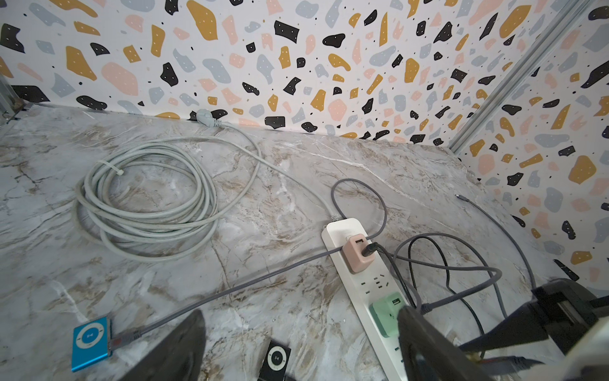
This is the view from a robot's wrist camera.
**How far to the left or right of where the gripper is pointing is the power strip?
Options: 4.1 inches to the right | 4.1 inches to the left**
4.1 inches to the right

**Report the distance the power strip lies ahead of the fingertips along the gripper's heading.
Options: 6.8 inches | 3.1 inches**
6.8 inches

